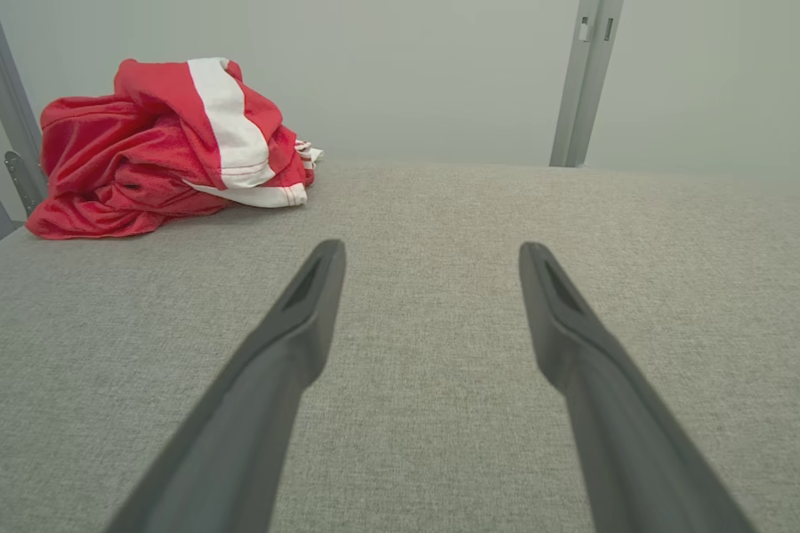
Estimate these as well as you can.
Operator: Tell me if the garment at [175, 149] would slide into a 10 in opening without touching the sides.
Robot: Yes
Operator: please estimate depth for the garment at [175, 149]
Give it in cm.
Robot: I'd say 32.8 cm.
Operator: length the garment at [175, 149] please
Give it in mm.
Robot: close to 213 mm
